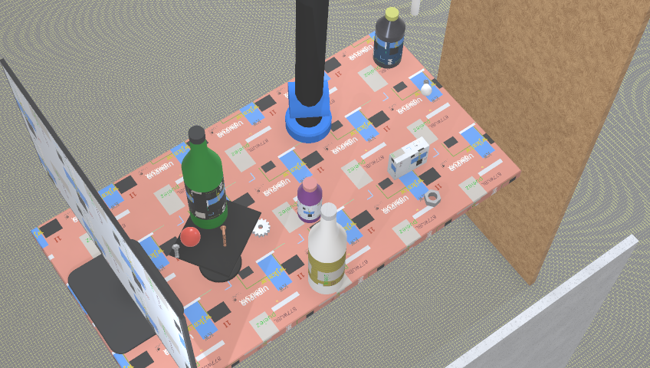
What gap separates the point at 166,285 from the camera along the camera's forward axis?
2286 mm

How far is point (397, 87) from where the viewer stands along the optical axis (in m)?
2.557

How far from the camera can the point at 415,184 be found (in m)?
2.429

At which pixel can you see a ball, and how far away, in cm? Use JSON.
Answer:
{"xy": [190, 236], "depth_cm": 215.5}

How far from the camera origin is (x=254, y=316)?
2.266 meters

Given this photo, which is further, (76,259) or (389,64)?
(389,64)

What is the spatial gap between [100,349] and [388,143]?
118.9 centimetres

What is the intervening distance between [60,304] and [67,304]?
0.020m

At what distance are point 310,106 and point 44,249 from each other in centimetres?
64.2

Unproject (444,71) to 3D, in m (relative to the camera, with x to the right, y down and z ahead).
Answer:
(0.328, -0.309, 3.027)

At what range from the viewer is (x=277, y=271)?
91.23 inches

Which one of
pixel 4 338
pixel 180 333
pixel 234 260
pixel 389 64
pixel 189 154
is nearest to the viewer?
pixel 180 333

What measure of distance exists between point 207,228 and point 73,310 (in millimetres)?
1170

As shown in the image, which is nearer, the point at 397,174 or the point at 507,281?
the point at 397,174

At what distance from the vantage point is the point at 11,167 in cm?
346.0

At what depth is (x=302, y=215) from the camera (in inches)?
92.80

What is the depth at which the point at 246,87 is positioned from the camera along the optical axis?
3627 millimetres

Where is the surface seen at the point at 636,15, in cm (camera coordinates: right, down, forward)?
(62.3, -33.6, 219.9)
